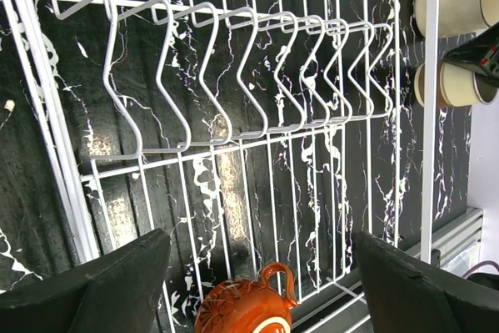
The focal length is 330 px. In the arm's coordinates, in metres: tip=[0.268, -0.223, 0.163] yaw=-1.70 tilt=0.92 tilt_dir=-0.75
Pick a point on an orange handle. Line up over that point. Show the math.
Orange handle: at (272, 268)
Where the gripper would land: (151, 192)
Error right in the picture ≈ 0.107 m
Error up in the picture ≈ -0.082 m
Picture right, in the arm's axes = (cos(yaw), sin(yaw)) = (cos(-1.70), sin(-1.70)) = (-0.129, -0.992)
Picture up, in the arm's axes = (-sin(yaw), cos(yaw)) = (0.992, -0.129)
Move = error right × picture right + error up × picture up = 0.107 × (-0.129, -0.992) + (-0.082) × (0.992, -0.129) = (-0.095, -0.096) m
New position = tip + move = (0.268, -0.223) + (-0.095, -0.096) = (0.173, -0.319) m
Length of the move = √((-0.095)² + (-0.096)²) = 0.135 m
Lined up before moving (within 0.02 m)? 0.135 ≥ 0.02, so no
